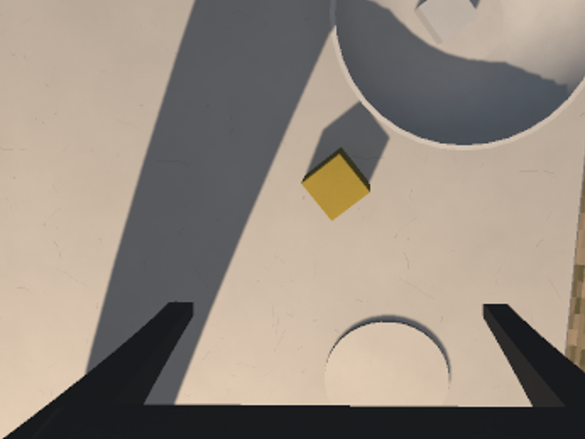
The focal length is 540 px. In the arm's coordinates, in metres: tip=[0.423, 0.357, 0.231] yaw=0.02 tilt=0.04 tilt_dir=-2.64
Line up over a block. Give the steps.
Block: at (337, 184)
Going straight down, the gripper lands at: (348, 182)
Offset right in the image: about -0.007 m
Offset up in the image: about -0.002 m
Image right, in the arm's axes = (cos(yaw), sin(yaw)) = (cos(0.02), sin(0.02)) = (1.000, 0.020)
Image up, in the arm's axes = (-sin(yaw), cos(yaw)) = (-0.020, 1.000)
Move = offset right * image right + offset up * image up = -0.007 * (1.000, 0.020) + (-0.002) * (-0.020, 1.000) = (-0.007, -0.002) m
New position = tip + move = (0.423, 0.357) + (-0.007, -0.002) = (0.416, 0.355) m
Length of the move = sqrt((-0.007)^2 + (-0.002)^2) = 0.007 m
Lined up to begin with (within 0.02 m)? 0.007 < 0.02, so yes
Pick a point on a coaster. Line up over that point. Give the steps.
Coaster: at (386, 367)
Going straight down, the gripper lands at: (348, 182)
Offset right in the image: about 0.028 m
Offset up in the image: about -0.143 m
Image right, in the arm's axes = (cos(yaw), sin(yaw)) = (cos(0.02), sin(0.02)) = (1.000, 0.020)
Image up, in the arm's axes = (-sin(yaw), cos(yaw)) = (-0.020, 1.000)
Move = offset right * image right + offset up * image up = 0.028 * (1.000, 0.020) + (-0.143) * (-0.020, 1.000) = (0.031, -0.142) m
New position = tip + move = (0.423, 0.357) + (0.031, -0.142) = (0.454, 0.215) m
Length of the move = sqrt(0.031^2 + (-0.142)^2) = 0.145 m
Lined up to begin with (within 0.02 m)? 0.145 >= 0.02, so no
